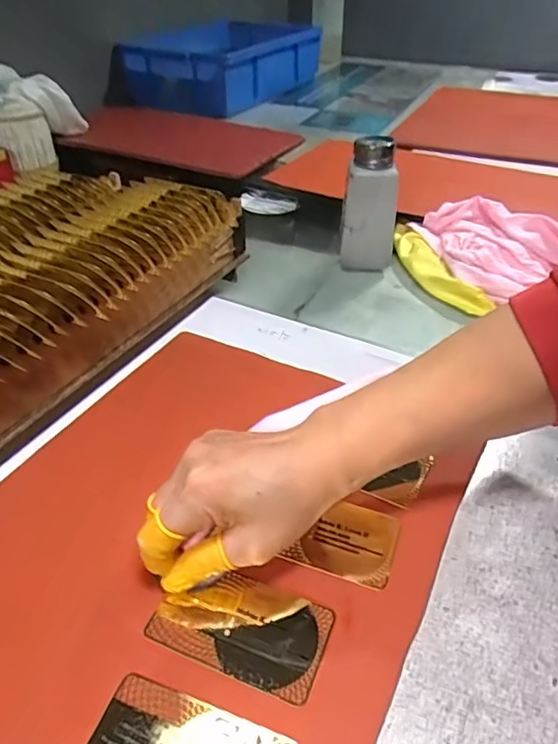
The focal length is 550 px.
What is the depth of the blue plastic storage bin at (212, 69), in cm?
109.8
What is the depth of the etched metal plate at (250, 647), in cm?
27.6
